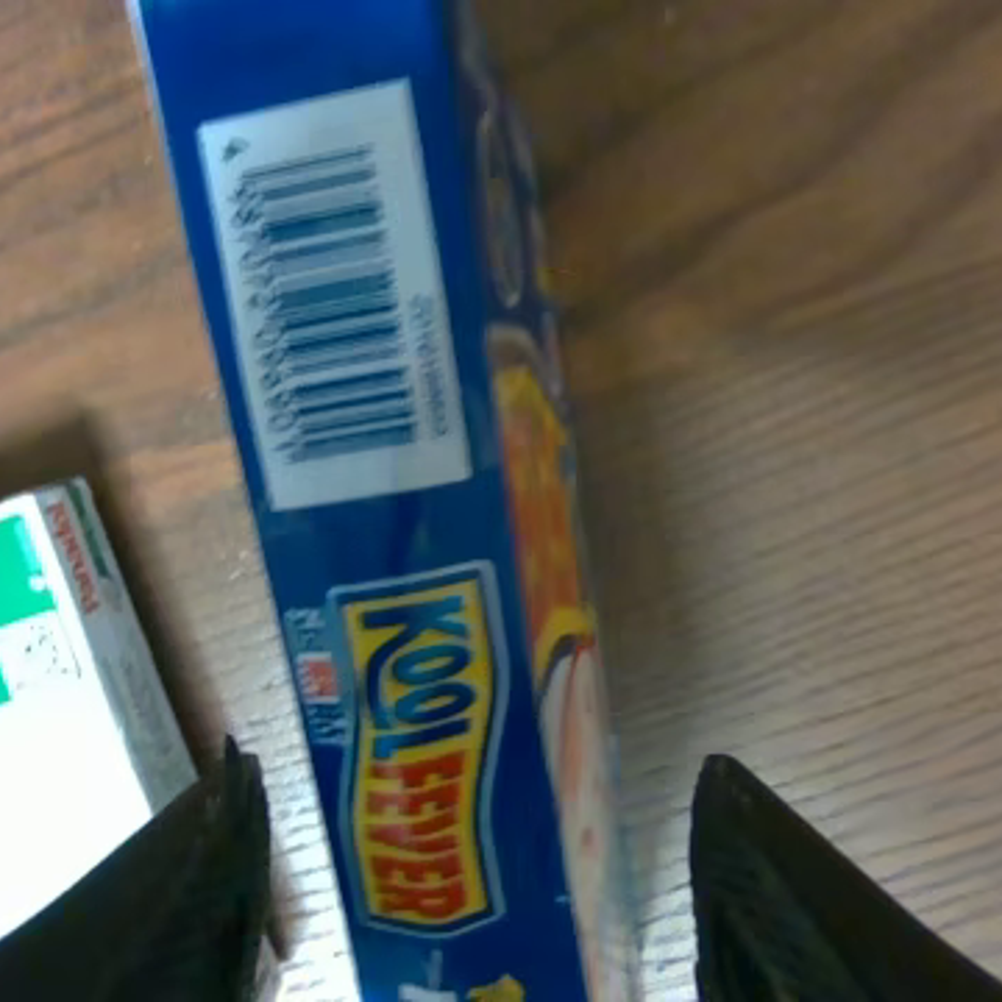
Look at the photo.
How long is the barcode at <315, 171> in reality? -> 3.2cm.
